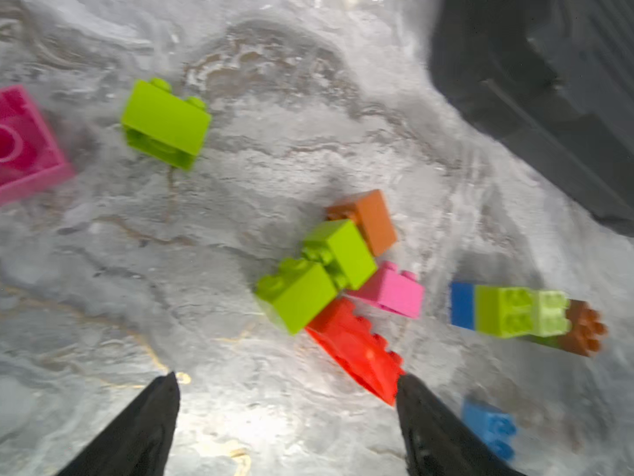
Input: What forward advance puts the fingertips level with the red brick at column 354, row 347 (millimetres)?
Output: The red brick at column 354, row 347: 49 mm.
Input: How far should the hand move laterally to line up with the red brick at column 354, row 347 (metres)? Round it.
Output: Close to 0.04 m to the right.
